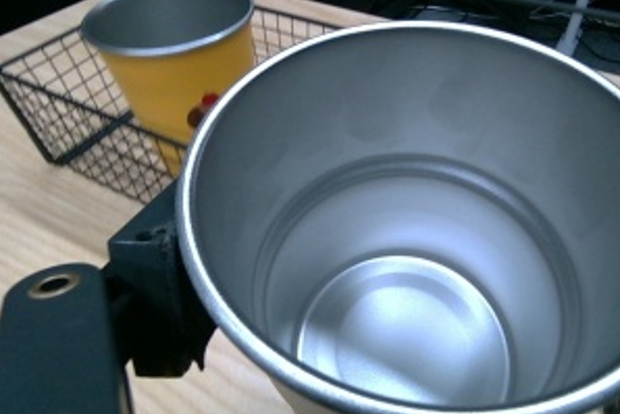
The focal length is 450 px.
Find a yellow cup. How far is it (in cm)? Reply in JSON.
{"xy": [167, 30], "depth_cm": 27.2}
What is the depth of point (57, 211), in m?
0.28
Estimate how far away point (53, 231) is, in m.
0.27
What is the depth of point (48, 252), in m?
0.26
